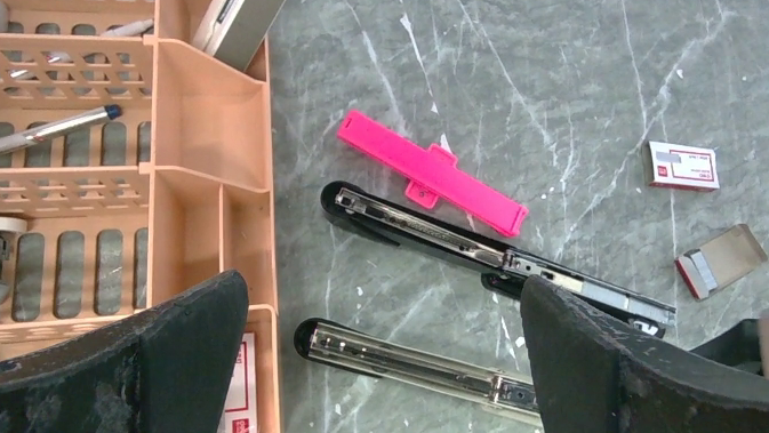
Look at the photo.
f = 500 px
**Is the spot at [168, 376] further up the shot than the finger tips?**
No.

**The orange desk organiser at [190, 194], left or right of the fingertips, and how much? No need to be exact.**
The sideways correction needed to align the end effector with the orange desk organiser at [190, 194] is 129 mm left.

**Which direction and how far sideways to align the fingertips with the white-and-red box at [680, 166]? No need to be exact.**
Lining my fingers up with the white-and-red box at [680, 166] takes a sideways move of 251 mm right.

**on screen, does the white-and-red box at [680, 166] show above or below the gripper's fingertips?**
In the photo, the white-and-red box at [680, 166] is above the gripper's fingertips.

